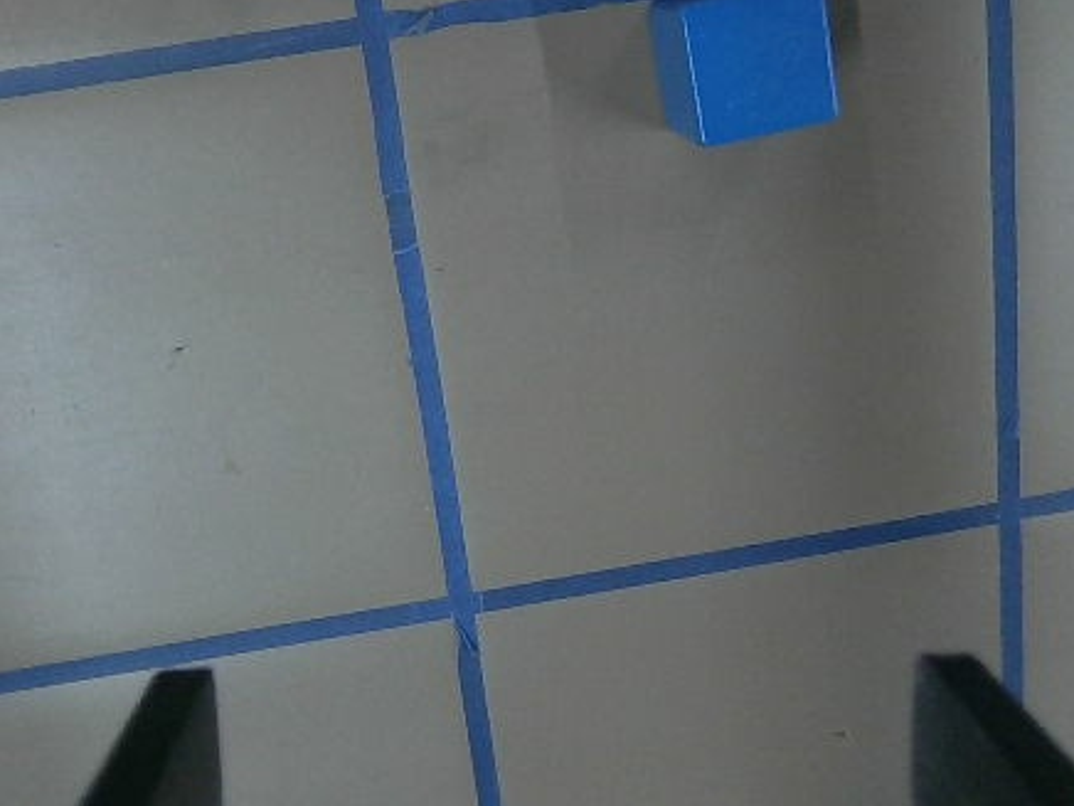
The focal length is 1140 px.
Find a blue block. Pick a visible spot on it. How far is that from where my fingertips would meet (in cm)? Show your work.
Where the fingertips would meet: at (559, 694), depth ≈ 16.0 cm
Blue block: at (745, 57), depth ≈ 38.2 cm
Ahead = object depth - fingertip depth = 38.2 - 16.0 = 22.2 cm
Right of the fingertips ≈ 7.7 cm
Down from the fingertips ≈ -13.0 cm
Straight-line distance = √(ahead² + right² + down²) = √(22.2² + 7.7² + (-13.0)²) = 26.9 cm
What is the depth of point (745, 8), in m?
0.378
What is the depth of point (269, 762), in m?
0.486
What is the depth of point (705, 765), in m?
0.504
